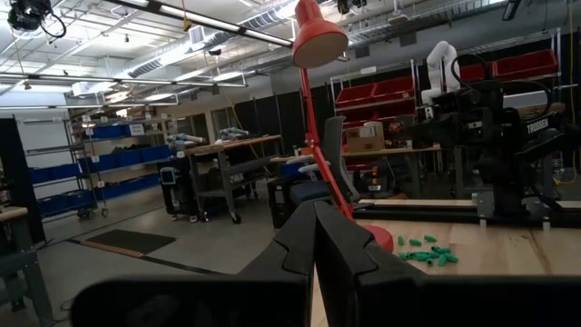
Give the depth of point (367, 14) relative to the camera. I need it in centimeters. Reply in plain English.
The camera sees point (367, 14) at a depth of 451.1 centimeters.
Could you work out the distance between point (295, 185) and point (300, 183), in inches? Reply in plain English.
As the crow flies, point (295, 185) to point (300, 183) is 2.7 inches.
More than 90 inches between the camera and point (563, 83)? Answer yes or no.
Yes
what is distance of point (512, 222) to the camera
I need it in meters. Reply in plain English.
The estimated depth of point (512, 222) from the camera is 0.620 meters.
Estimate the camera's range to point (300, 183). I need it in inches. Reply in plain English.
From where the picture was taken, point (300, 183) is about 113.7 inches away.
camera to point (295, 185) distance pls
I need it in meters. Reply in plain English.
From where the picture was taken, point (295, 185) is about 2.839 meters away.
